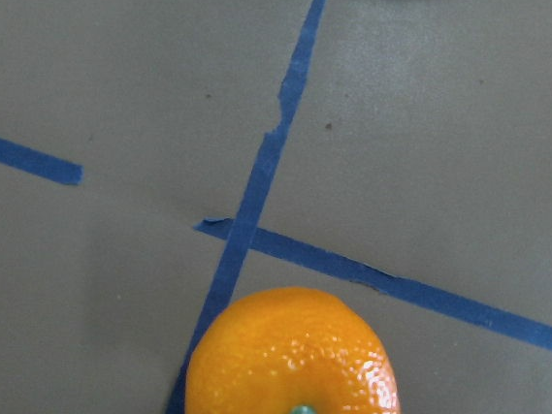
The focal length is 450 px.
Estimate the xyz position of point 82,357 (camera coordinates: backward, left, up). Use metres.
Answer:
(-0.189, 0.081, -0.063)

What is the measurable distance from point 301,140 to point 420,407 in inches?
5.01

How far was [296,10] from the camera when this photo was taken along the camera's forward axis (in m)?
0.20

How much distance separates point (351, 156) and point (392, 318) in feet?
0.24

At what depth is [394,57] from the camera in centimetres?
20.7

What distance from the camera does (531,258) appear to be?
0.20 m

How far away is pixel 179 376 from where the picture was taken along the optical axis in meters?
0.19

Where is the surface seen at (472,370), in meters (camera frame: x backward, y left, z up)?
(-0.199, -0.086, -0.072)

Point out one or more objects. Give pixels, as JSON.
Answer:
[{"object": "orange", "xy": [295, 362]}]

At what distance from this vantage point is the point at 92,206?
19.1 centimetres

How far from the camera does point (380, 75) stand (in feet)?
0.67

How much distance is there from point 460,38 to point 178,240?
6.22 inches

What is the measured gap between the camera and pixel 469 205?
0.20m

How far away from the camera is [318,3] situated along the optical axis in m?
0.21

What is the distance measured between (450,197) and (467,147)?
2.4cm
